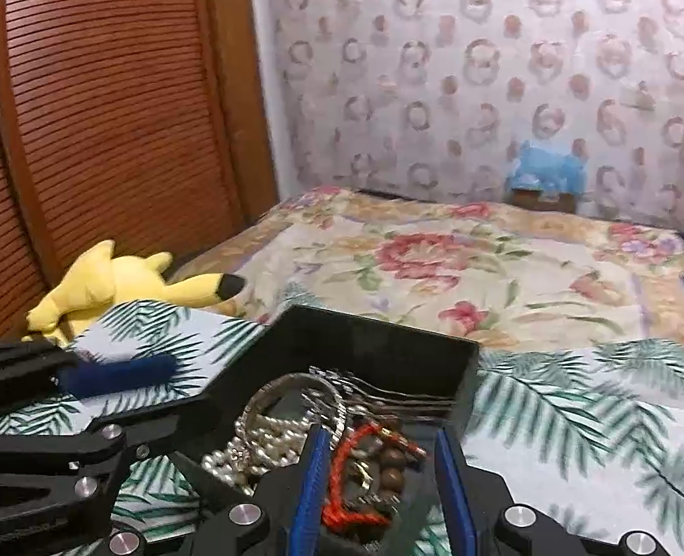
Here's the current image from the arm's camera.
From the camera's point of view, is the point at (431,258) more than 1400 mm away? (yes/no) No.
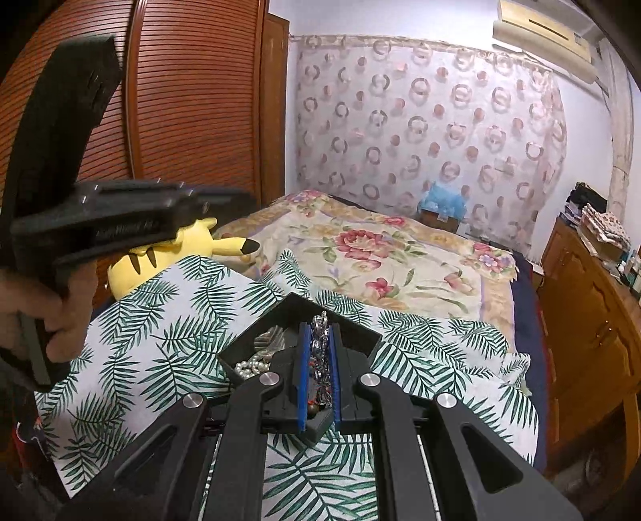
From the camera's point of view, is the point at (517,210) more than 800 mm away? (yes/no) Yes.
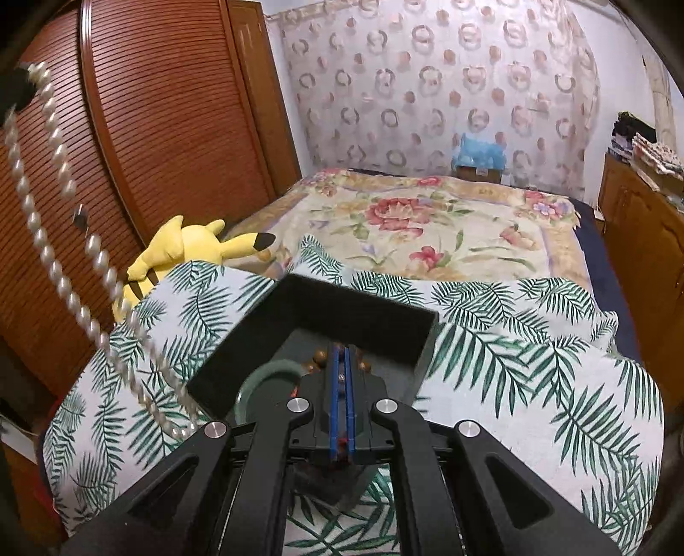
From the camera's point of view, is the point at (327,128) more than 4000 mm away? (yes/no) No.
